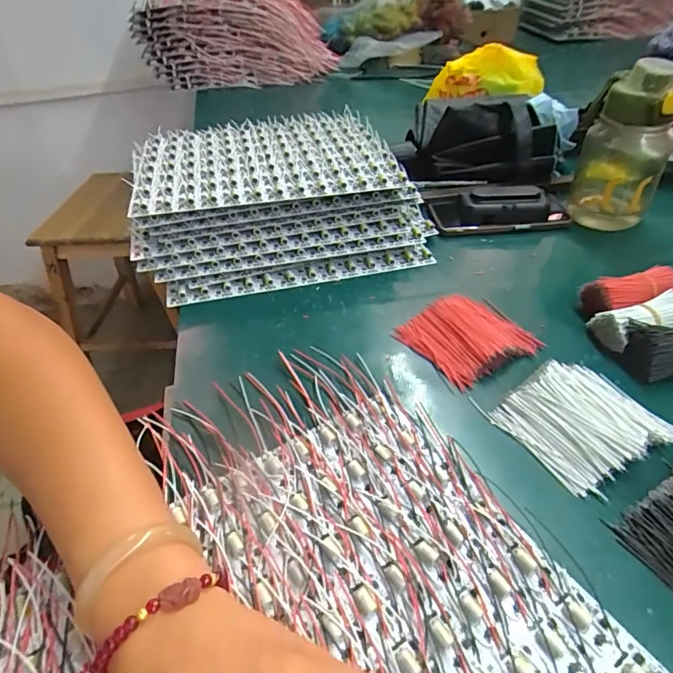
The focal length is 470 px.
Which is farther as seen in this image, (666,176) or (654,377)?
(666,176)

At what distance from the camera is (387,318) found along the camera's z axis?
1.493 feet

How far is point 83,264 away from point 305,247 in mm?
1296

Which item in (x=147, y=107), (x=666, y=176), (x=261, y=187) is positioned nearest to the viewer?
(x=261, y=187)

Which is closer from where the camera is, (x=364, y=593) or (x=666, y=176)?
(x=364, y=593)

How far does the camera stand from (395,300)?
0.477m

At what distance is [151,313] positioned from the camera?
1656 mm

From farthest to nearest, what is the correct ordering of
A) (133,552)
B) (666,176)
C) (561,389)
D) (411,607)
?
1. (666,176)
2. (561,389)
3. (411,607)
4. (133,552)

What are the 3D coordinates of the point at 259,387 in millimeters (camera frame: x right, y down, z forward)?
(-62, 41, 383)

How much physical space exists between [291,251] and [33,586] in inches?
13.99

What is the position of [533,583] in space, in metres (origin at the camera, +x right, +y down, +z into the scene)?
(0.113, 0.141, 0.270)

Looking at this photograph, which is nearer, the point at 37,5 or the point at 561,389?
the point at 561,389

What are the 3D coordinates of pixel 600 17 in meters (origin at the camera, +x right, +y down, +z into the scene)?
(0.575, -0.695, 1.028)

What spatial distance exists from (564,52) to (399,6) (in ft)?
1.331

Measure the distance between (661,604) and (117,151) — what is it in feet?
4.727

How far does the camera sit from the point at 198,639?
0.196 metres

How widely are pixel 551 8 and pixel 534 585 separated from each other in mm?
1115

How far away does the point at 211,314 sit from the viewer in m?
0.476

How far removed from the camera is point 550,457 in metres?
0.331

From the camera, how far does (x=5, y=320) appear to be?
0.297 m

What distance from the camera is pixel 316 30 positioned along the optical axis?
110.9 centimetres

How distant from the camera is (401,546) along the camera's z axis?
284 mm

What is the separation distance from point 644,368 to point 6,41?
1.507 metres
